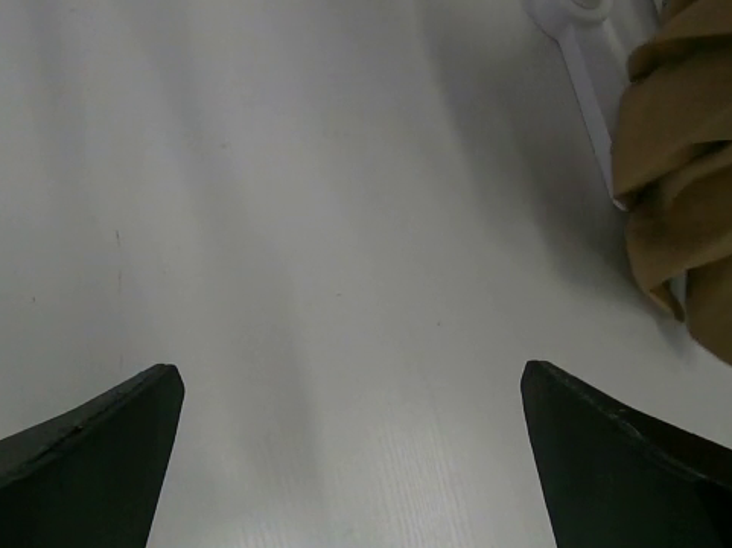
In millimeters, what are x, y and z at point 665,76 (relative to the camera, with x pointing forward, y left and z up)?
(382, -189, 125)

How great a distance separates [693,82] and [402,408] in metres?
0.260

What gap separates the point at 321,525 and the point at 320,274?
0.144 metres

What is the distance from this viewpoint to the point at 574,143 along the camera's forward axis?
17.82 inches

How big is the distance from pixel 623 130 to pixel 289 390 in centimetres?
28.0

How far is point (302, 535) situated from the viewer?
31.6cm

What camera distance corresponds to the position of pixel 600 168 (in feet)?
1.489

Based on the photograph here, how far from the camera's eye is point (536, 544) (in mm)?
358

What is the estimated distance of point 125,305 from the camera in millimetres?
318

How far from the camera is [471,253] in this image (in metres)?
0.397

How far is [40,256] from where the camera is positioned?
1.020 feet

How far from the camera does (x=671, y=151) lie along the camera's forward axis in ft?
1.191

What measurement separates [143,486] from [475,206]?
1.066 ft

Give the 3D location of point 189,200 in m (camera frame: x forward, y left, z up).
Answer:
(0.345, 0.103, 0.044)

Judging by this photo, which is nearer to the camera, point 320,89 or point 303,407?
point 303,407

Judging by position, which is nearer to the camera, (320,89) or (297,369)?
(297,369)

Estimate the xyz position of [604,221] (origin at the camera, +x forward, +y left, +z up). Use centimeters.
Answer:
(44.1, -17.5, 3.9)

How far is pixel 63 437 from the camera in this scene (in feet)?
0.303

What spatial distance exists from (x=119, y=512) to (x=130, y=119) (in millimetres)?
289

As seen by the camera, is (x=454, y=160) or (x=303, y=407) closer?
(x=303, y=407)

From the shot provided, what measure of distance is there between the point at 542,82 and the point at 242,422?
334 mm
